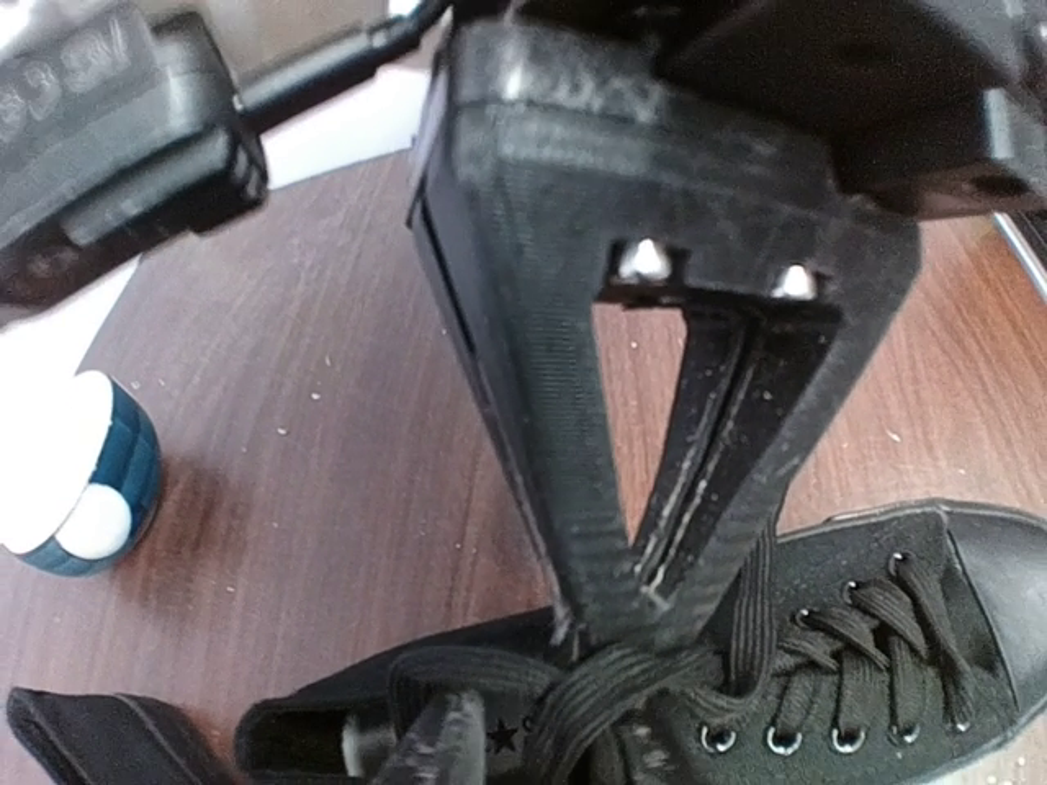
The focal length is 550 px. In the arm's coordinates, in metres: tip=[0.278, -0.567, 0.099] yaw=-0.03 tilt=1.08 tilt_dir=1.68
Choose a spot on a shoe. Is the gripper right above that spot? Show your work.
Shoe: at (907, 669)
Where the gripper would land: (607, 722)
Offset right in the image ≈ 0.081 m
Offset up in the image ≈ -0.003 m
Image right, in the arm's axes = (cos(yaw), sin(yaw)) = (cos(-0.03), sin(-0.03)) = (1.000, -0.030)
Image up, in the arm's axes = (-sin(yaw), cos(yaw)) = (0.030, 1.000)
Move = offset right × image right + offset up × image up = 0.081 × (1.000, -0.030) + (-0.003) × (0.030, 1.000) = (0.081, -0.005) m
Goal = tip + move = (0.278, -0.567) + (0.081, -0.005) = (0.359, -0.572) m
Length of the move = √(0.081² + (-0.005)²) = 0.081 m
Lined up (within 0.02 m)? 0.081 ≥ 0.02, so no
